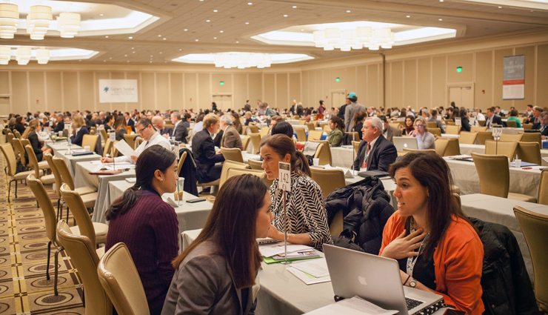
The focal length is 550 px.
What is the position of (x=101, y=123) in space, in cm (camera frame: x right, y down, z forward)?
(-600, -119, 1912)

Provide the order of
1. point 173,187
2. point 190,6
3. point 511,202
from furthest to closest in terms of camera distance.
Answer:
1. point 190,6
2. point 511,202
3. point 173,187

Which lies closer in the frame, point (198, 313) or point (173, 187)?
point (198, 313)

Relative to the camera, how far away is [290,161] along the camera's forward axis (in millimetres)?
3625

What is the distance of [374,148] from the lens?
6.21m

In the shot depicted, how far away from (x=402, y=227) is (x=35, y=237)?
567 centimetres

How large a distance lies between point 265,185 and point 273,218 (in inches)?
64.3

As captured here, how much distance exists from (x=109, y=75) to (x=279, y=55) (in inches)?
380

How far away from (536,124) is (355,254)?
511 inches

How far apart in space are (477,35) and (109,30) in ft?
43.0

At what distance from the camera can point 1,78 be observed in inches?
1125

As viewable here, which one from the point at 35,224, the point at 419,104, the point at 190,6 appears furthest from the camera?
the point at 419,104

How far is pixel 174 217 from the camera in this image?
290 centimetres

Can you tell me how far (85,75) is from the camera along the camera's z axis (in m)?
30.5

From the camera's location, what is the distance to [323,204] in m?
3.46

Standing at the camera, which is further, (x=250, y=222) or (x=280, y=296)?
(x=280, y=296)

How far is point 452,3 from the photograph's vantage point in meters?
13.4

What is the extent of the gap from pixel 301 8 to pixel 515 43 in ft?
34.0

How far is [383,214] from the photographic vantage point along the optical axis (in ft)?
11.4

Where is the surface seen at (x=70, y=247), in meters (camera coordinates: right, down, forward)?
(-0.97, 0.43, 2.62)

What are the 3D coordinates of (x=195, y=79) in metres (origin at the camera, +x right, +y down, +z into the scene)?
(-4.72, -4.70, 33.16)

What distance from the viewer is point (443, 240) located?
231 centimetres

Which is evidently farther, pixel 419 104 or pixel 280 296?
pixel 419 104
